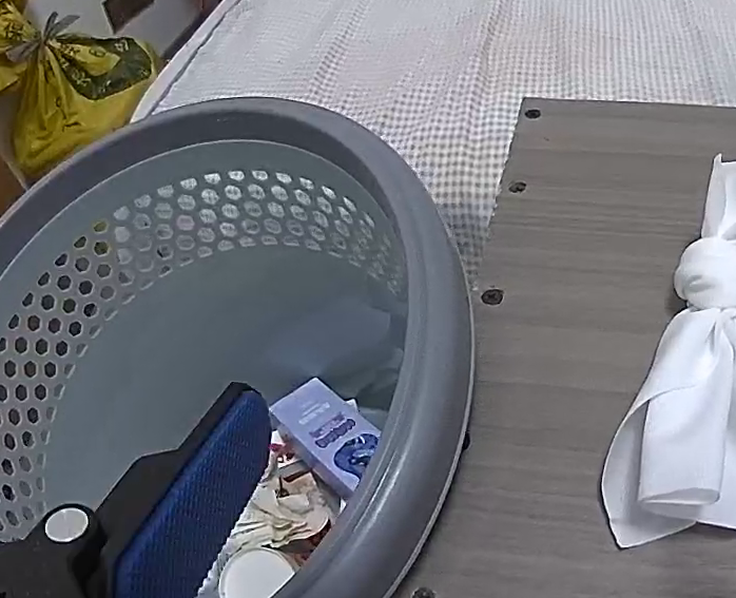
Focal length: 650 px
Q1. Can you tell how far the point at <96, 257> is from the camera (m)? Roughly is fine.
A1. around 0.34 m

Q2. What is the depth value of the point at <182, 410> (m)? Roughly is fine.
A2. around 0.41 m

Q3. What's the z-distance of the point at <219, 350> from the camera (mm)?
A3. around 412 mm

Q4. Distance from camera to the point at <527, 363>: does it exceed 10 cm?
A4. yes

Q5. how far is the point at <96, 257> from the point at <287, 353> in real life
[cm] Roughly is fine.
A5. around 15 cm

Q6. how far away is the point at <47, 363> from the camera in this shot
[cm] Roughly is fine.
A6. around 33 cm

